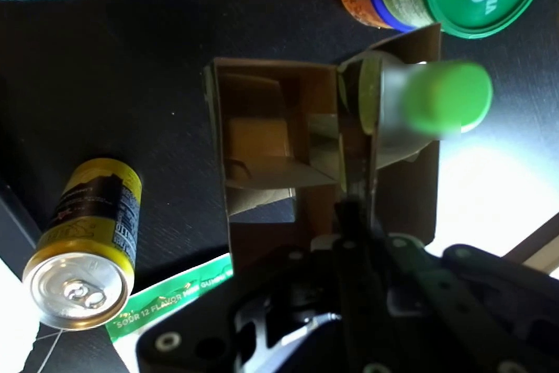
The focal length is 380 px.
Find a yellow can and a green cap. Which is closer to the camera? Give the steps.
Yellow can: at (79, 270), depth ≈ 21.2 cm
Green cap: at (446, 101), depth ≈ 11.4 cm
Compare the depths: 11.4 < 21.2
Answer: green cap
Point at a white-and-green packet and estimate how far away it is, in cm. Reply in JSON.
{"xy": [158, 301], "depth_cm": 38.5}
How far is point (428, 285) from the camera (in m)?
0.098
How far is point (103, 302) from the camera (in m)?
0.223
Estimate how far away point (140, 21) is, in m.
0.296
